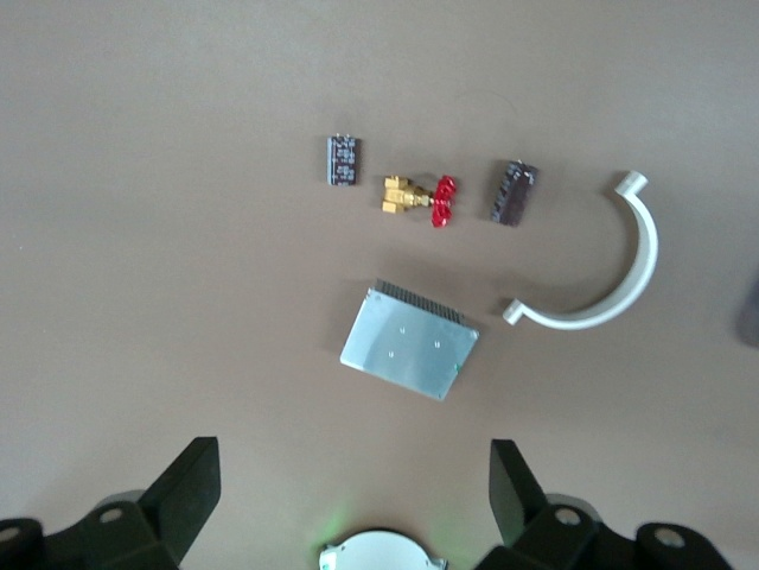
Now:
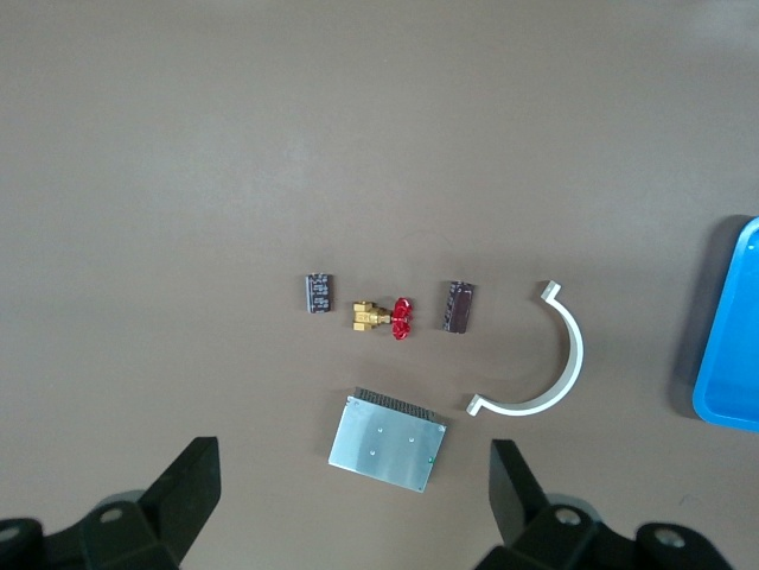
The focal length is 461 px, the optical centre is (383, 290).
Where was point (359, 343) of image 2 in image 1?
[387, 227]
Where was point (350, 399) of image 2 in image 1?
[371, 293]
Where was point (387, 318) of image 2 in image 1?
[425, 200]
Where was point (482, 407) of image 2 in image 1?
[522, 316]
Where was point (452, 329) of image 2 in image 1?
[502, 220]
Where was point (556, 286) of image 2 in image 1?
[641, 179]
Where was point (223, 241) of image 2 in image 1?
[225, 82]
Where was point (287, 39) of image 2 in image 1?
out of view
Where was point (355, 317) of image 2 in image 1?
[385, 195]
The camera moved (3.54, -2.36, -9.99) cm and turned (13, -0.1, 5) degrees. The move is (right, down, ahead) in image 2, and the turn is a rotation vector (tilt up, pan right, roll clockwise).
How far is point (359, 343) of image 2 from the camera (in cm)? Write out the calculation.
In image 1: (387, 227)
Lens distortion: small
Without the rotation = (387, 227) rotated by (-13, 0.1, -5) degrees = (387, 332)
Parallax in x = 387 − 359 = 28 px
Pixels from centre = 387 − 383 = 4 px
Depth = (focal length × move right − pixels from centre × move ahead) / parallax = (461 × 3.54 − 4 × (-9.99)) / 28 = (1631.94 − (-39.96)) / 28 = 1671.9 / 28 = 59.7 cm
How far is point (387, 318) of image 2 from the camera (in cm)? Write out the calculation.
In image 1: (425, 200)
Lens distortion: small
Without the rotation = (425, 200) rotated by (-13, 0.1, -5) degrees = (422, 302)
Parallax in x = 422 − 387 = 35 px
Pixels from centre = 422 − 383 = 39 px
Depth = (focal length × move right − pixels from centre × move ahead) / parallax = (461 × 3.54 − 39 × (-9.99)) / 35 = (1631.94 − (-389.61)) / 35 = 2021.55 / 35 = 57.8 cm
